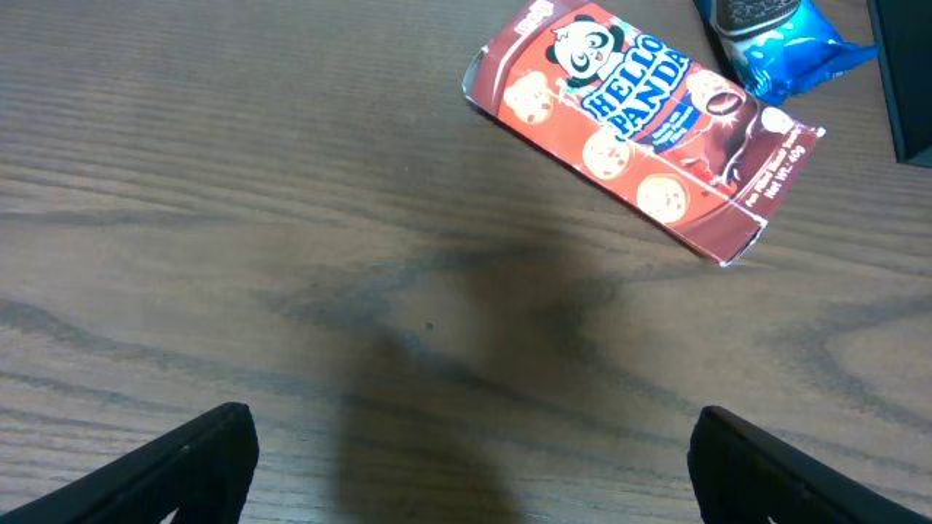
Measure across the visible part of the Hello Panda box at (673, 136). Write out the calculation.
Actual size ≈ 13.6 cm
Endpoints: (502, 31), (779, 201)
Size in the image = √((779 - 502)² + (201 - 31)²) = 325 px
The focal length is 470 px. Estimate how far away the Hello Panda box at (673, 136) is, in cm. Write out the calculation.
Depth = focal length · actual size / size in the image = 470 · 13.6 / 325 = 19.7 cm
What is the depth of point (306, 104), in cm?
24.1
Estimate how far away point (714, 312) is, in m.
0.210
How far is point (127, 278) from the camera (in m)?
0.204
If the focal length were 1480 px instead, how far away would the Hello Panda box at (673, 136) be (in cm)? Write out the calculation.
Depth = focal length · actual size / size in the image = 1480 · 13.6 / 325 = 61.9 cm
